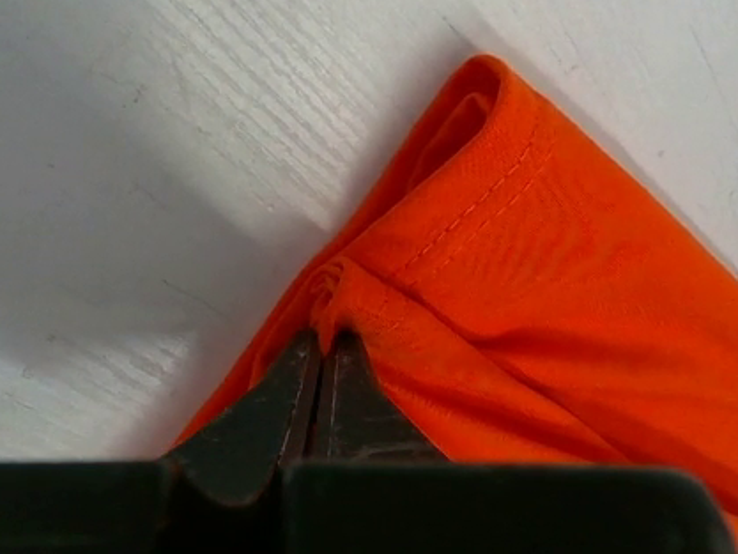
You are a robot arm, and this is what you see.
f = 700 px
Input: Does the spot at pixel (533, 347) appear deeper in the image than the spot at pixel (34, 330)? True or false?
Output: True.
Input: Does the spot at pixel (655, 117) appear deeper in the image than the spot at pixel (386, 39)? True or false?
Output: True.
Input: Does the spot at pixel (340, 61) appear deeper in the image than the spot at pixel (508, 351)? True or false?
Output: False.
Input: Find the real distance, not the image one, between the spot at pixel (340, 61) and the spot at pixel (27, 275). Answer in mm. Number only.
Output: 70
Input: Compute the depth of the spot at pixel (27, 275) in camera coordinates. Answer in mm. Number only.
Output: 126
